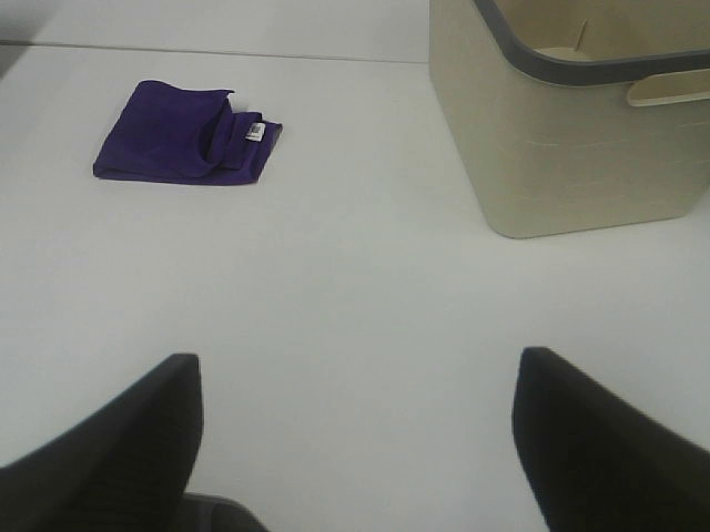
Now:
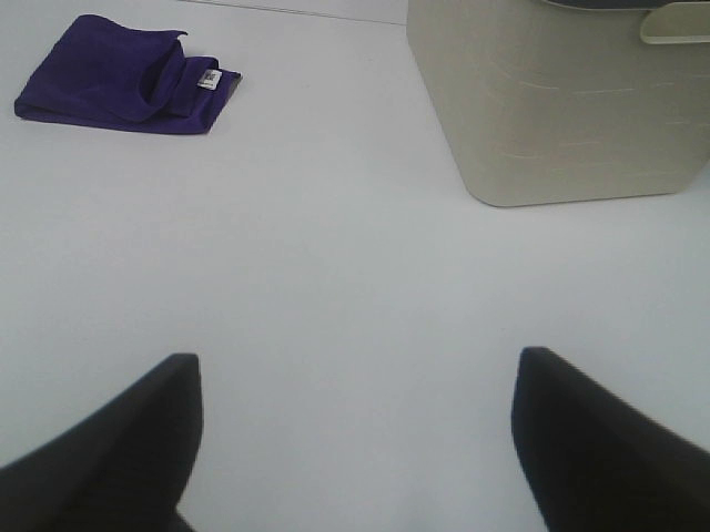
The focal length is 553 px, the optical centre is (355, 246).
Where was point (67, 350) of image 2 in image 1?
hidden
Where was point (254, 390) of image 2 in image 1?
[310, 413]
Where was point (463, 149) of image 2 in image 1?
[481, 187]
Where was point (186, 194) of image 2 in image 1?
[243, 240]
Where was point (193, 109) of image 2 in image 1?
[243, 161]
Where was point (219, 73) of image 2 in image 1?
[263, 125]
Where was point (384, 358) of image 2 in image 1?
[417, 382]
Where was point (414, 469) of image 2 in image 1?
[445, 477]
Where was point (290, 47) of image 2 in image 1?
[323, 93]
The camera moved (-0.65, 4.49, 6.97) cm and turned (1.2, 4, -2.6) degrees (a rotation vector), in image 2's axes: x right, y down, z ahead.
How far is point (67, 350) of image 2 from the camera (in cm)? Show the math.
Match in image 1: hidden, so can't triangulate
Depth by eye ≈ 39.0 cm
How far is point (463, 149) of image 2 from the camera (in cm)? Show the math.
Match in image 1: (481, 187)
Lens distortion: small
Corrected for the turn = (481, 187) rotated by (-1.2, -4, 2.6) degrees = (443, 204)
Shift in y = 204 - 149 = 55 px
Pixels from centre = 204 - 246 = -42 px
Depth = (focal length × move down - pixels from centre × move ahead) / shift = (553 × 4.49 - (-42) × 6.97) / 55 = (2482.97 - (-292.74)) / 55 = 2775.71 / 55 = 50.5 cm
